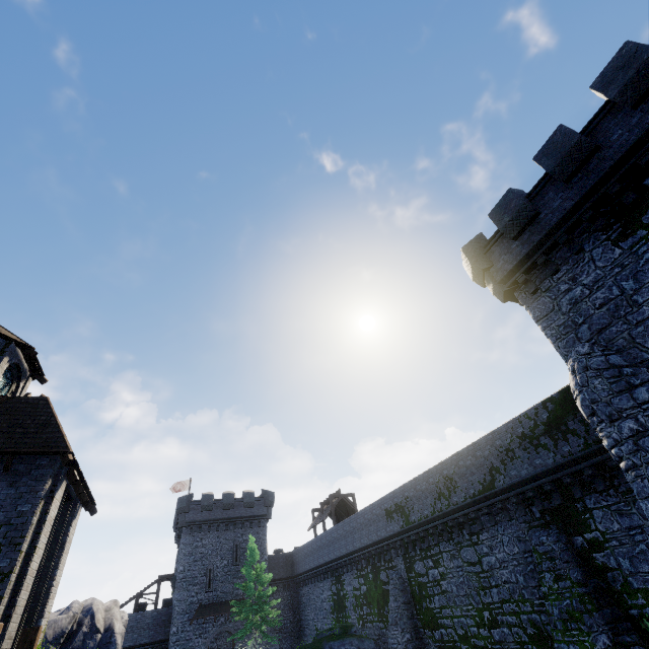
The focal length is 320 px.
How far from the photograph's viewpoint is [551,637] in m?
13.8

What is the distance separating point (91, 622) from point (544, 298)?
24379 millimetres

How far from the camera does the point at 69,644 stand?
13.8m

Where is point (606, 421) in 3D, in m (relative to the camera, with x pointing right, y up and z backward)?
(8.56, -2.94, -9.84)

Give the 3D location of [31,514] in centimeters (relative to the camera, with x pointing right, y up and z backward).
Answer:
(-962, -625, -1067)

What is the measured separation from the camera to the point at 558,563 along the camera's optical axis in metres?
13.1

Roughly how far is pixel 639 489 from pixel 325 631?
25.8m

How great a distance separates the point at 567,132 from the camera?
11719 millimetres

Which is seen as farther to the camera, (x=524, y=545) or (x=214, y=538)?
(x=214, y=538)

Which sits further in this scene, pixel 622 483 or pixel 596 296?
pixel 622 483

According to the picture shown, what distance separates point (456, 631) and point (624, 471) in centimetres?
1548

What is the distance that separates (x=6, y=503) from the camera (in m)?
10.6

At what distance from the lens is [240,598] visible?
35719 mm

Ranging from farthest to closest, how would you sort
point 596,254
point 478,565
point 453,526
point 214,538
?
point 214,538 > point 453,526 > point 478,565 > point 596,254

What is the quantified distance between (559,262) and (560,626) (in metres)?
13.7

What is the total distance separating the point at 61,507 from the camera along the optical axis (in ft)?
42.1

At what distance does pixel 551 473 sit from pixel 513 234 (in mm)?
10480

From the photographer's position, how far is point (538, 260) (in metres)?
12.8

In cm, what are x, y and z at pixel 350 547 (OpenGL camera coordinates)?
(230, -1980, -2886)

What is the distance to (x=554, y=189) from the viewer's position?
1245 cm

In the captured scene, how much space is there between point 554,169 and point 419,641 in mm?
27061

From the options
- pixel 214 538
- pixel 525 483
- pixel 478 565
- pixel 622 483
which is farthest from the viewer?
pixel 214 538
